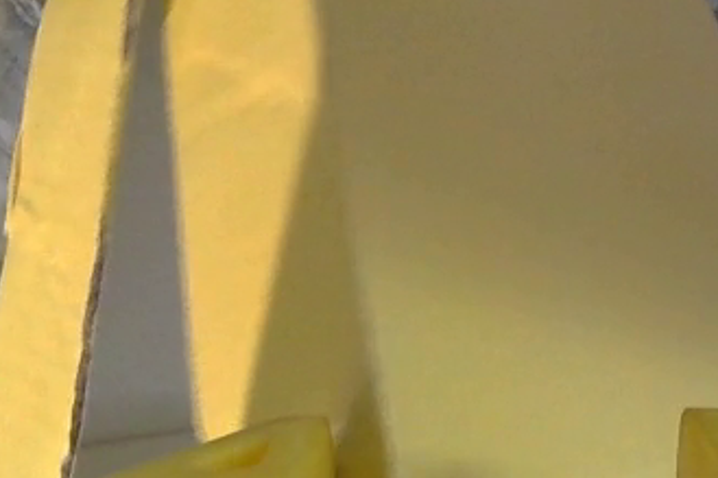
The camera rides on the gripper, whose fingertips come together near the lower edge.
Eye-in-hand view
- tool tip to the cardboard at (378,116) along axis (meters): 0.04
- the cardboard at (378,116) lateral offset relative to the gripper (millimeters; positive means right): -17
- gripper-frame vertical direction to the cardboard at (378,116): up
